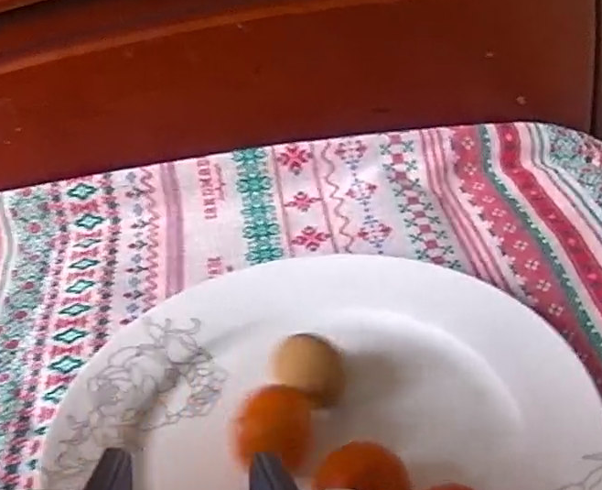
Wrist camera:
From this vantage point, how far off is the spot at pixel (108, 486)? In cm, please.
Depth: 10.5 cm.

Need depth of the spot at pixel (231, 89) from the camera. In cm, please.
I'd say 35.6 cm.

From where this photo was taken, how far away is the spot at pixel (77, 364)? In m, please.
Roughly 0.284 m from the viewpoint.

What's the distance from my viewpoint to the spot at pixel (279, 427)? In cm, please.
Depth: 21.4 cm.

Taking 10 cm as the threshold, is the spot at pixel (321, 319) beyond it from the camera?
yes

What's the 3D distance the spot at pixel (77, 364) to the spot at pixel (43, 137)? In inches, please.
It's about 5.5 in.

